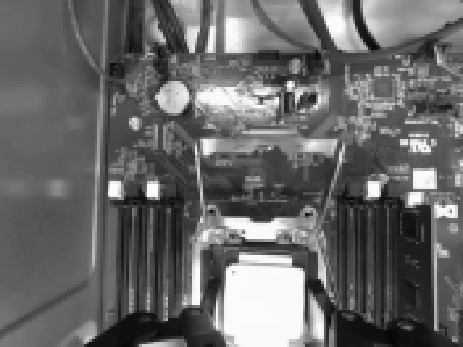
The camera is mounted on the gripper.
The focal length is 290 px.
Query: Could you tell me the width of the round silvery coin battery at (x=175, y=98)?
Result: 22mm.
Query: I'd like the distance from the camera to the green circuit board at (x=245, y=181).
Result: 166mm.
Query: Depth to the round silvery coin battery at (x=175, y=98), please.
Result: 166mm.
